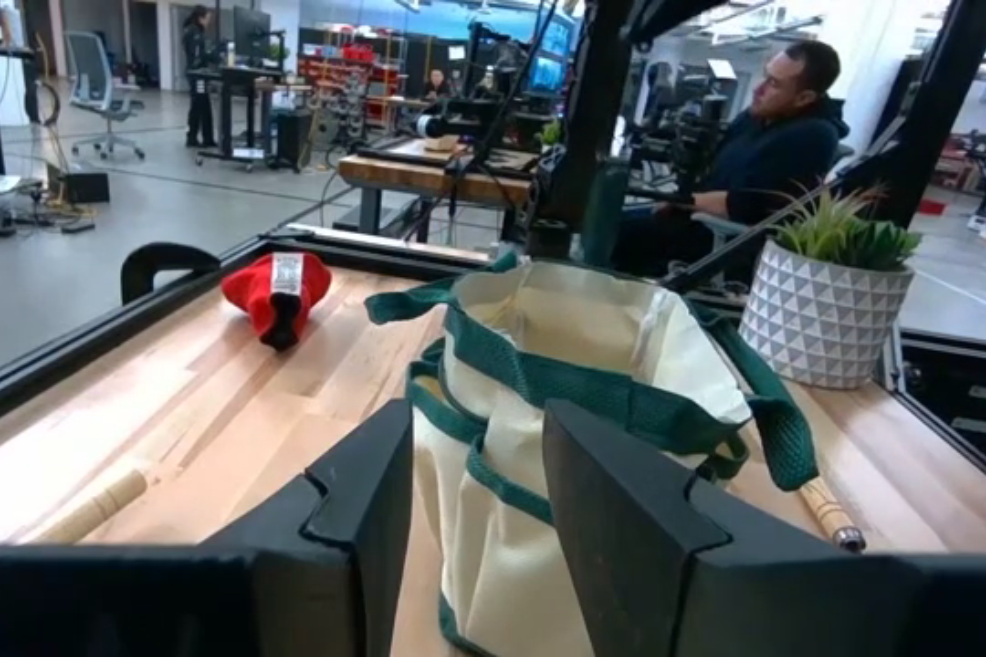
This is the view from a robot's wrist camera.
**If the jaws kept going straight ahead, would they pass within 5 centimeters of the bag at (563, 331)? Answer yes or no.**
no

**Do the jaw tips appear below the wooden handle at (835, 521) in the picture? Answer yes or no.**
no

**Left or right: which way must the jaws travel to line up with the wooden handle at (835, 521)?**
right

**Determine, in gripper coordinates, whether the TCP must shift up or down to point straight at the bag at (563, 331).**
down

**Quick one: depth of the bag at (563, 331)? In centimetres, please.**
about 36.3 centimeters

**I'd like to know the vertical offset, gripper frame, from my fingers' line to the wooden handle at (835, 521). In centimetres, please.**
18.7 centimeters down

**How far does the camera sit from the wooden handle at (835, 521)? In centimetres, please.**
about 37.8 centimeters

